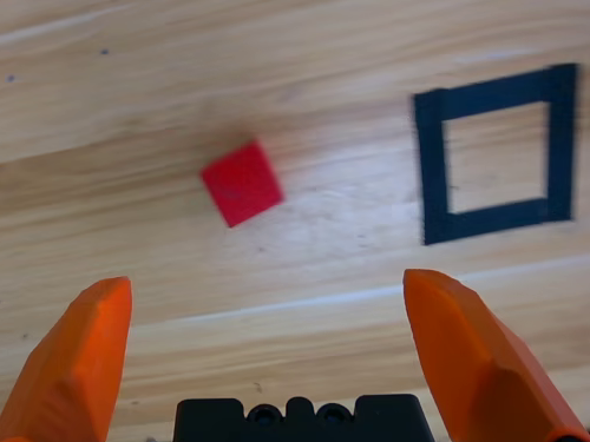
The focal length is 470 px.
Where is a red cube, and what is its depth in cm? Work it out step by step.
Position in the image: (242, 184)
Opposite edges: (227, 154), (258, 213)
Apparent size = sqrt((258 - 227)**2 + (213 - 154)**2) = 67 px
Physical size ~ 4.0 cm
Depth = focal length * physical size / apparent size = 470 * 4.0 / 67 = 28.1 cm
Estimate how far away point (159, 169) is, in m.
0.321
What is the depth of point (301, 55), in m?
0.292
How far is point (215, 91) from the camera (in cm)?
30.2
